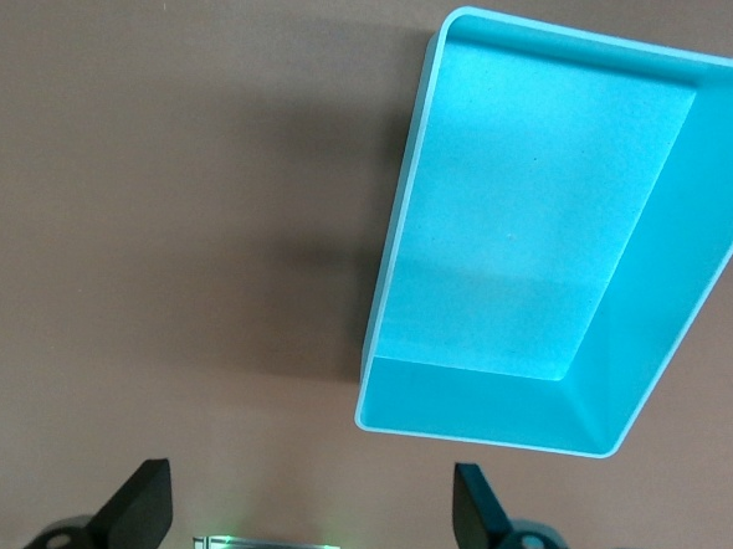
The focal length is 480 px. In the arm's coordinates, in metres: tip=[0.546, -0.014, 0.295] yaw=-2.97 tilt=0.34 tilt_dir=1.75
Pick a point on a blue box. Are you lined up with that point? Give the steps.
Blue box: pixel (567, 220)
Where the gripper would land: (331, 220)
Gap right in the picture ≈ 0.211 m
Gap up in the picture ≈ -0.001 m
Picture right, in the arm's axes = (cos(yaw), sin(yaw)) = (cos(-2.97), sin(-2.97)) = (-0.985, -0.171)
Picture up, in the arm's axes = (-sin(yaw), cos(yaw)) = (0.171, -0.985)
Move = gap right × picture right + gap up × picture up = 0.211 × (-0.985, -0.171) + (-0.001) × (0.171, -0.985) = (-0.208, -0.035) m
New position = tip + move = (0.546, -0.014) + (-0.208, -0.035) = (0.338, -0.049) m
Distance to move = √((-0.208)² + (-0.035)²) = 0.211 m
Lined up (within 0.02 m)? 0.211 ≥ 0.02, so no
